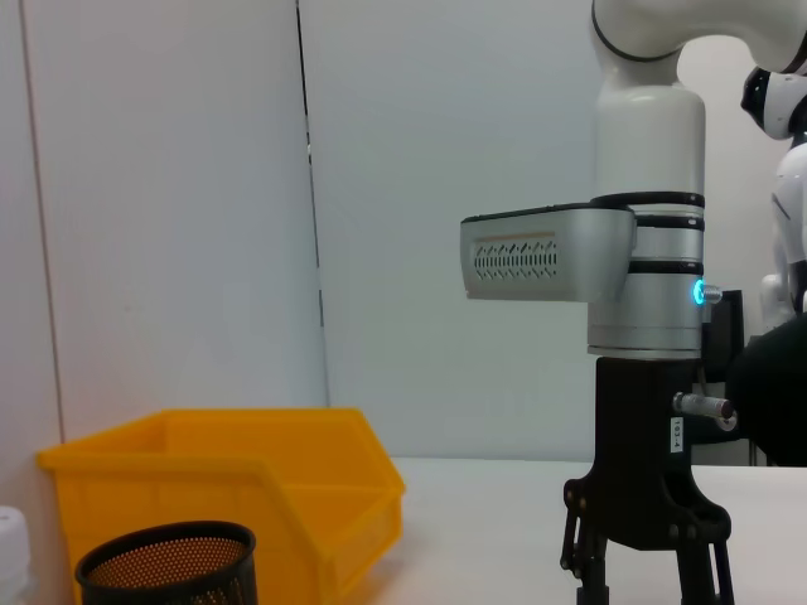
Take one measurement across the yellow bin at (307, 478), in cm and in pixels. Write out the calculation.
Physical size: about 23.5 cm
Edges: (59, 507), (400, 507)
Size in pixels = 400 - 59 = 341 px
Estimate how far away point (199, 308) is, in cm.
70.5
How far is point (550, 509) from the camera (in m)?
0.689
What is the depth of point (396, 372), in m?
0.898
